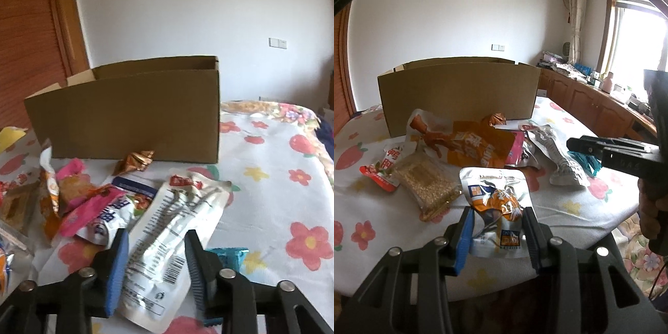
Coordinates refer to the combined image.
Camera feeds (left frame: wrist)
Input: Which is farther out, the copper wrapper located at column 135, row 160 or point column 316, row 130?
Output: point column 316, row 130
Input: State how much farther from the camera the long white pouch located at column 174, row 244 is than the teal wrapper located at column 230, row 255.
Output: approximately 2.2 centimetres
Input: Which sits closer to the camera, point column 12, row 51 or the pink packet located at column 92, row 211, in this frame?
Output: the pink packet located at column 92, row 211
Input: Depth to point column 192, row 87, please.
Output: approximately 21.3 centimetres
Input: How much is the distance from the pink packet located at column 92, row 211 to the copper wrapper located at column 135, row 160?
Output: approximately 9.5 centimetres
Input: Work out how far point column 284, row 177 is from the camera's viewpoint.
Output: approximately 23.4 centimetres
